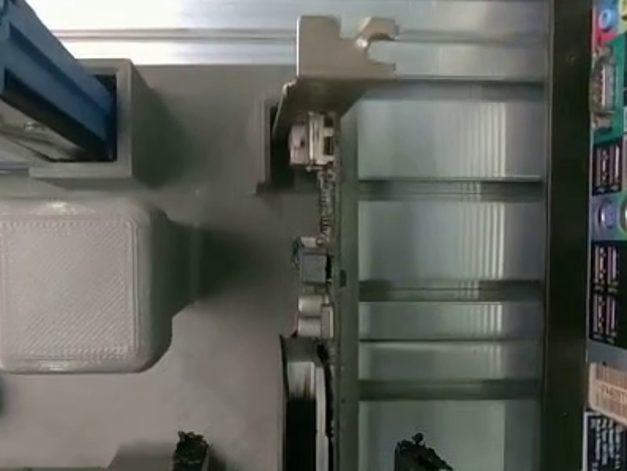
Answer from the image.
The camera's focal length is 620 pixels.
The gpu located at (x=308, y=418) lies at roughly 16.3 centimetres from the camera.
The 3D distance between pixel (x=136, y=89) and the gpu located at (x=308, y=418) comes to 12.0 centimetres.
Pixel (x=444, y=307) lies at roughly 25.0 centimetres from the camera.
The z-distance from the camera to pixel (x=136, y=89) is 20.5 centimetres.
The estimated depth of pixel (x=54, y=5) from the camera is 24.1 centimetres.
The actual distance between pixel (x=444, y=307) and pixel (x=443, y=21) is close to 11.3 centimetres.
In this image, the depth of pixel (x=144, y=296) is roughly 9.9 centimetres.
